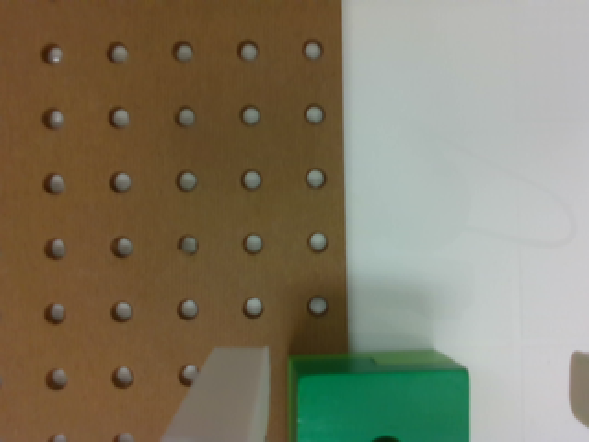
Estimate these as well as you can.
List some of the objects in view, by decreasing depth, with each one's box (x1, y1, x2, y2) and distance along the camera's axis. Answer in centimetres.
brown pegboard: [0, 0, 346, 442]; 22.1 cm
green box: [289, 350, 469, 442]; 19.2 cm

